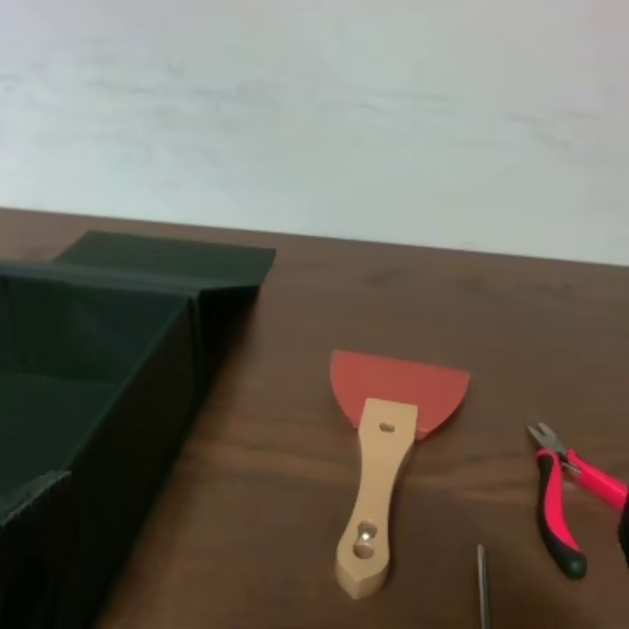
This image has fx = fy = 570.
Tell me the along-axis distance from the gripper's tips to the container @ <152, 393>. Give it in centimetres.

17.1 cm.

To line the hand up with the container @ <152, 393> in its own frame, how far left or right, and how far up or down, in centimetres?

10.0 cm left; 8.5 cm down.

